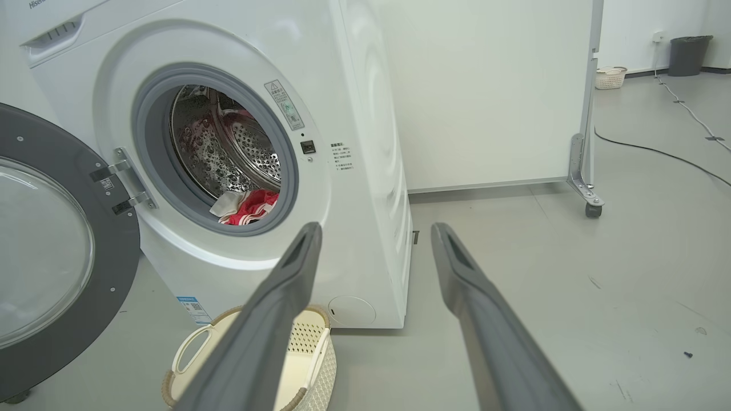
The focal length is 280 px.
What's the range from the camera to pixel (x=569, y=233)? Give it in inches. Reply in plain English. Answer: Pixel (x=569, y=233) is at a depth of 34.5 in.
distance camera pixel (x=149, y=64)
Give it in inches. Reply in plain English. Answer: The camera is separated from pixel (x=149, y=64) by 17.4 in.
Depth reading at pixel (x=476, y=101)? Give it in inches. Reply in plain English. Answer: Pixel (x=476, y=101) appears at a camera distance of 36.3 in.
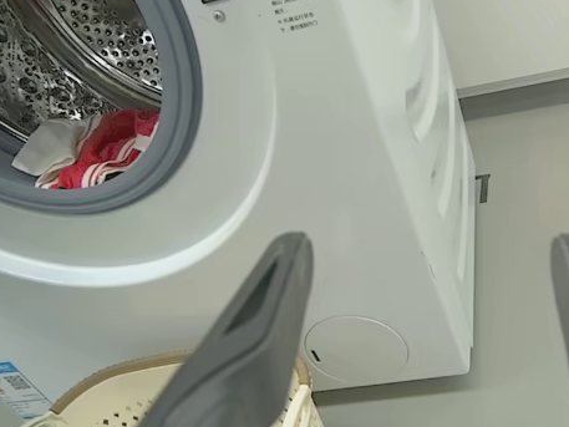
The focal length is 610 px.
What's the range from the camera to pixel (x=524, y=219)? Give it in inches. Reply in plain English. Answer: Pixel (x=524, y=219) is at a depth of 34.5 in.
distance camera pixel (x=345, y=141)
Give it in inches. Reply in plain English. Answer: The camera is separated from pixel (x=345, y=141) by 19.8 in.
Depth reading at pixel (x=159, y=289)? Give it in inches. Reply in plain English. Answer: Pixel (x=159, y=289) appears at a camera distance of 25.7 in.
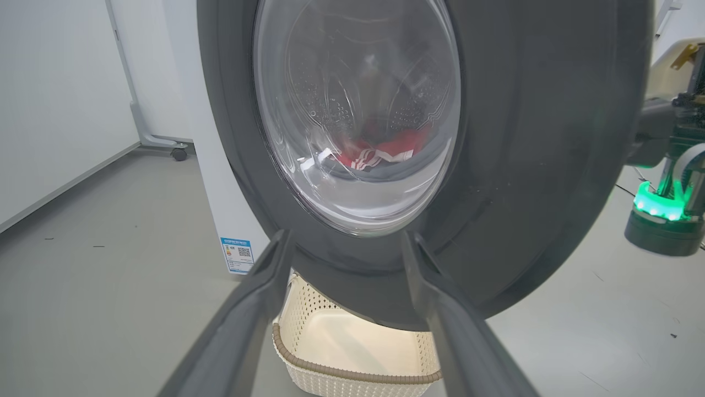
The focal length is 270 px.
What's the range from the camera to pixel (x=222, y=279)? Give it in inches. Reply in plain English. Answer: Pixel (x=222, y=279) is at a depth of 26.4 in.
distance camera pixel (x=303, y=379)
Give it in inches. Reply in plain English. Answer: The camera is separated from pixel (x=303, y=379) by 15.8 in.
Depth reading at pixel (x=111, y=272)? Give it in inches. Reply in plain English. Answer: Pixel (x=111, y=272) appears at a camera distance of 25.8 in.
